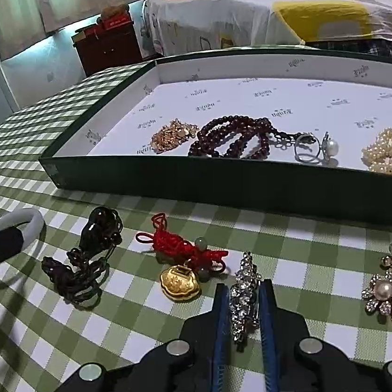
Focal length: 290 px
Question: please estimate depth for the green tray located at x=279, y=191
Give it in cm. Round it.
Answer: Roughly 15 cm from the viewpoint.

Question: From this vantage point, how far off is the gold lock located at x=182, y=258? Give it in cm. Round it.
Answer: The gold lock located at x=182, y=258 sits about 14 cm away.

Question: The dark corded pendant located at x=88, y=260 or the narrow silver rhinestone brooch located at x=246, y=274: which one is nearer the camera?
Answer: It's the narrow silver rhinestone brooch.

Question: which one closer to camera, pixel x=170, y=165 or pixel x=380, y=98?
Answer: Pixel x=170, y=165 is nearer.

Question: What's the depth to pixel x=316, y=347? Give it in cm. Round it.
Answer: Somewhere near 7 cm.

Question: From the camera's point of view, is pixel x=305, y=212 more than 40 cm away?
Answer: No.

